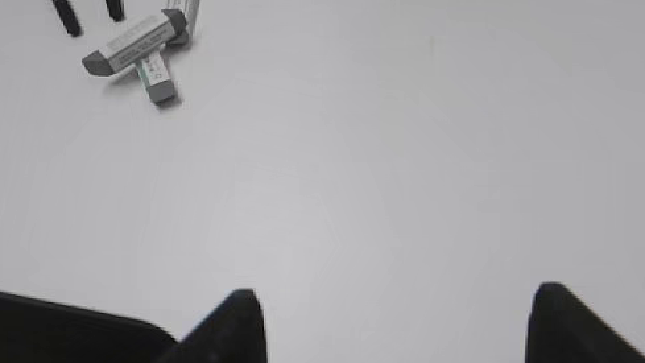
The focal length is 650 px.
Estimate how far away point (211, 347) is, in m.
0.094
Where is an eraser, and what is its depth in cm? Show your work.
Location: (135, 44)
Edges: (90, 73), (182, 13)
Size in pixels = √((182 − 90)² + (73 − 13)²) = 110 px
True size ≈ 6.5 cm
Depth = focal length × true size / size in pixels = 650 × 6.5 / 110 = 38.4 cm
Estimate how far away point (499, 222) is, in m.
0.359
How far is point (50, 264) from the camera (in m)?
0.352
